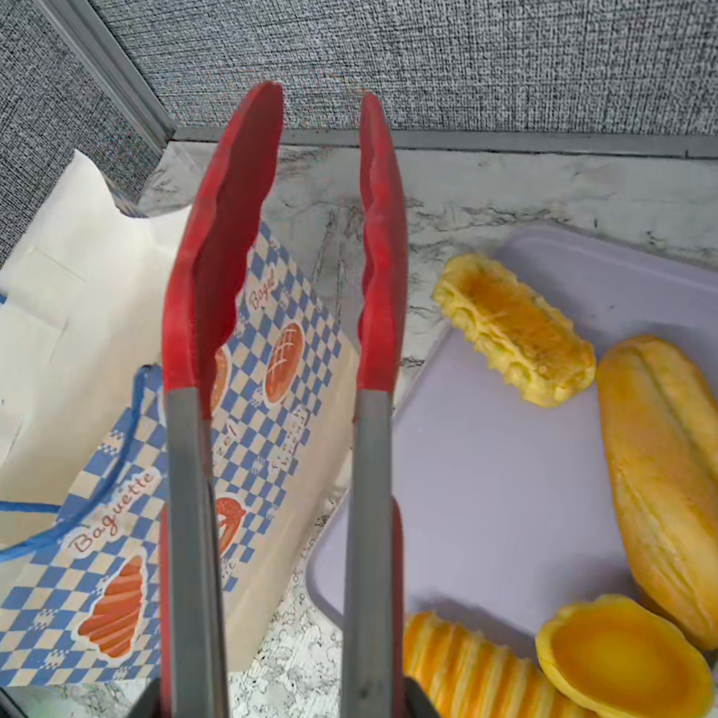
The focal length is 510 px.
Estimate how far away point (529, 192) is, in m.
0.493
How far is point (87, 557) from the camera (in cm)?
26.6
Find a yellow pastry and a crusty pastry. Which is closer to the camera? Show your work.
Yellow pastry: pixel (531, 347), depth ~ 39.9 cm
Crusty pastry: pixel (667, 435), depth ~ 33.1 cm
Comparison: 33.1 < 39.9
Closer: crusty pastry
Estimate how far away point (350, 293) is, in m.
0.548
